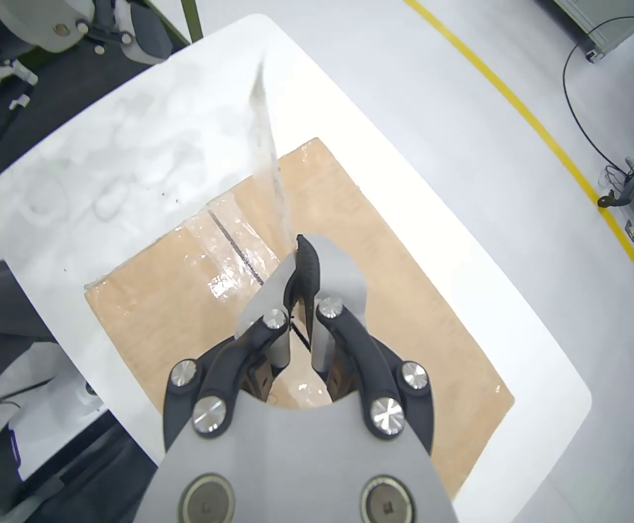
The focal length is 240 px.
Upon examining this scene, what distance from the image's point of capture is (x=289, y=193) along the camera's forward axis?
0.676 feet

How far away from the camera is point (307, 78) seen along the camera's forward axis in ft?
1.390

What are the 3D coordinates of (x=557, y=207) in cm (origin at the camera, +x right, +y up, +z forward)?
(145.3, 24.6, 123.1)

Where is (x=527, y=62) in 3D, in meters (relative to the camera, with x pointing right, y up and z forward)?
(1.578, 1.332, 1.461)

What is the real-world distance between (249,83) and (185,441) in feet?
1.617

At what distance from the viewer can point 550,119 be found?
1.372 metres

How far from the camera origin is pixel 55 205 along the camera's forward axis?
1.047ft

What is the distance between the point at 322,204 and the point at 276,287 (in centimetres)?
12.3

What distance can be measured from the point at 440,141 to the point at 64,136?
4.873ft

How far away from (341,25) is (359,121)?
1425 millimetres

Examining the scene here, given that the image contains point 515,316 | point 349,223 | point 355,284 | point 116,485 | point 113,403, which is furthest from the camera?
point 116,485

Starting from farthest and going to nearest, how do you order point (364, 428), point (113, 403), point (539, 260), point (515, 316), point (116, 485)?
point (539, 260) > point (116, 485) > point (515, 316) > point (113, 403) > point (364, 428)

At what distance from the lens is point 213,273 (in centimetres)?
18.2

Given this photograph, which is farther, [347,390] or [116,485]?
[116,485]

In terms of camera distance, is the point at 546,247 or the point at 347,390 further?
the point at 546,247

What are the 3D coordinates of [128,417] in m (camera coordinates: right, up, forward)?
(-0.232, -0.218, 0.286)

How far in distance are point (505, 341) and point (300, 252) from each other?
1.511ft

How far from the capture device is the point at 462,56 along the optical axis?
138.5 cm

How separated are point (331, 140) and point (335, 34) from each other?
1.398m

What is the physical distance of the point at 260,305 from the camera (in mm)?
93

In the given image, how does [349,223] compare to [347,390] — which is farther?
[349,223]

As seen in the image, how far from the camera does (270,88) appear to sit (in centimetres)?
40.7

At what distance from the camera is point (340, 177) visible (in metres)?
0.216
